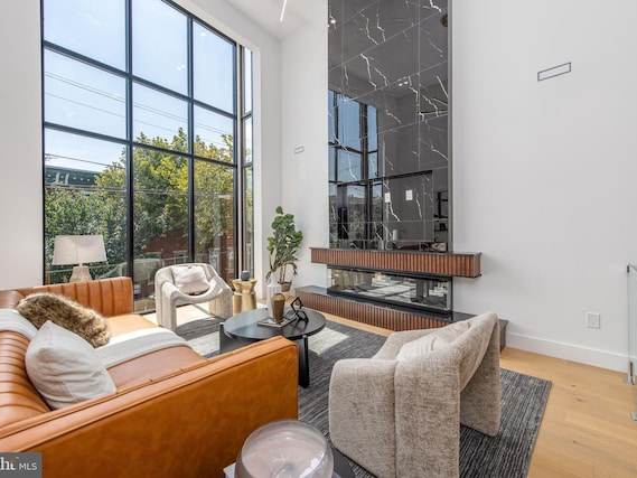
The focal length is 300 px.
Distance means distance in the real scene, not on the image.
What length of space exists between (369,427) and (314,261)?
10.4ft

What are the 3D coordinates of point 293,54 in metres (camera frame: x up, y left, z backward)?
(3.20, 0.42, -5.15)

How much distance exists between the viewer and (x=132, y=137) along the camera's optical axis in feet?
13.2

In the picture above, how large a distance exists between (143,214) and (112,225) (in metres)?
0.40

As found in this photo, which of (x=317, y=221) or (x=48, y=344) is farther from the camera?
(x=317, y=221)

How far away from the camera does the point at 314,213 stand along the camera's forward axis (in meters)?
4.86

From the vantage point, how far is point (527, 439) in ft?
5.51

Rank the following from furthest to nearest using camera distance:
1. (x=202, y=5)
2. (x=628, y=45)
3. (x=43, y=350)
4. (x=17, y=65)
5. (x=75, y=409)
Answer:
(x=202, y=5) → (x=17, y=65) → (x=628, y=45) → (x=43, y=350) → (x=75, y=409)

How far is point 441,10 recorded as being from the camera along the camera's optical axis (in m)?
3.27

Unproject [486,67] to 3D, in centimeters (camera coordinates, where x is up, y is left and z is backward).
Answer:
(177, -173, -304)

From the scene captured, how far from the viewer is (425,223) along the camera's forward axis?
134 inches

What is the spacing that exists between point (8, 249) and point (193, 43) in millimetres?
3770

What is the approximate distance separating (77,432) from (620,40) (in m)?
4.01

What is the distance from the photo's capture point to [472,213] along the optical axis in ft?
10.3

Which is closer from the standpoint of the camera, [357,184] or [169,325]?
[169,325]

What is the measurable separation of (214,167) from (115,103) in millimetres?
1518

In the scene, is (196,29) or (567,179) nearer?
(567,179)

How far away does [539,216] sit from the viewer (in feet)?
9.00

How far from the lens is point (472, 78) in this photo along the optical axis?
3117mm

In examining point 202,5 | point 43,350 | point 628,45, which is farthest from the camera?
point 202,5

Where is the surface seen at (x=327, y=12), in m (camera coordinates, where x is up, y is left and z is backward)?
(3.44, -0.14, -4.52)

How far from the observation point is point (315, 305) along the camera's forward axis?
428 centimetres

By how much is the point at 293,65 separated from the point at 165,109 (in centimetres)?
227
